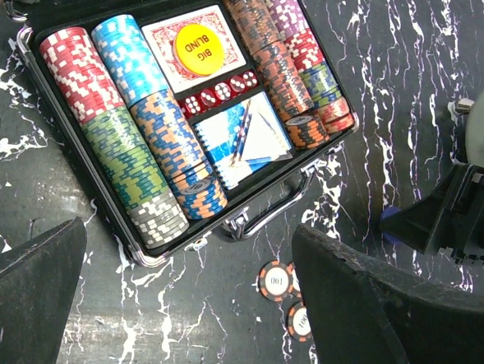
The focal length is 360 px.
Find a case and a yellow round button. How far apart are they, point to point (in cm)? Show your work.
Case: at (158, 2), depth ≈ 30.5 cm
Yellow round button: at (199, 51), depth ≈ 32.1 cm
Gap in the image plane ≈ 5.1 cm
Depth gap = 32.1 − 30.5 = 1.6 cm
Total distance = √(gap in the image plane² + depth gap²) = √(5.1² + 1.6²) = 5.3 cm
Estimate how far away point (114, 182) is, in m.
0.273
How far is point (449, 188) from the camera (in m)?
0.356
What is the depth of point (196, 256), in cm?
33.3
